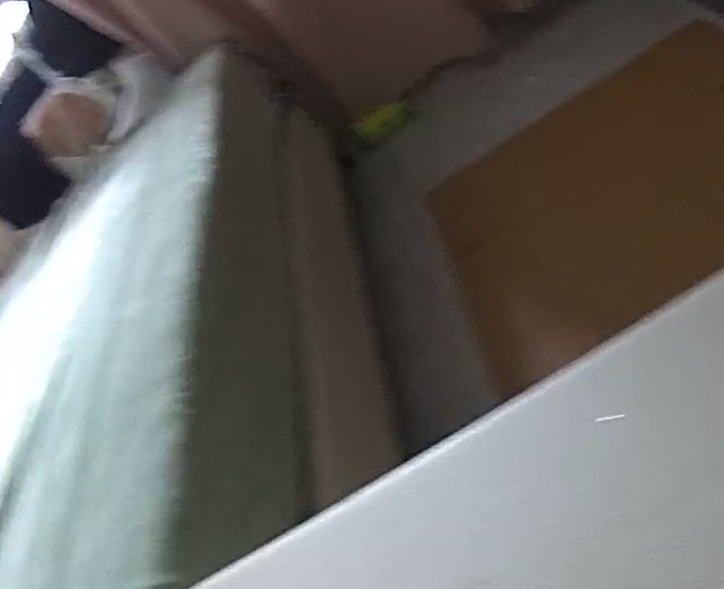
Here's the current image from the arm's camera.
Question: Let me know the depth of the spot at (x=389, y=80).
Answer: 63.9 inches

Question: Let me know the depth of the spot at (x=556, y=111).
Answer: 50.1 inches

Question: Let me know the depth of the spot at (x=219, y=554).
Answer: 18.2 inches

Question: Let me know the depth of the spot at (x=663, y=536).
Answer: 8.4 inches

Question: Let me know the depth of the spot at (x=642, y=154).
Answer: 41.0 inches

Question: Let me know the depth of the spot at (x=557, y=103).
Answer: 50.7 inches

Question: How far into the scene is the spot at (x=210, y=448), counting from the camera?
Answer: 21.2 inches

